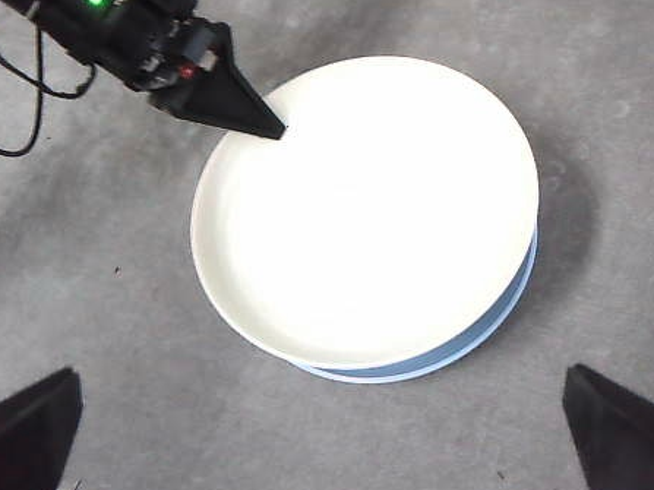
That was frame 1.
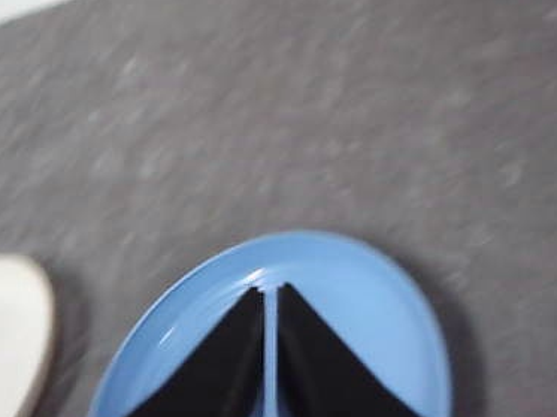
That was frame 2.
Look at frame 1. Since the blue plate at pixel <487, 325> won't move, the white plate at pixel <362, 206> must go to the right in the image to meet it.
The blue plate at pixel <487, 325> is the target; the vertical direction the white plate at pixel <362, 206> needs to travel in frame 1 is down.
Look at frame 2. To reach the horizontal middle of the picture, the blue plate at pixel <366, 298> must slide left.
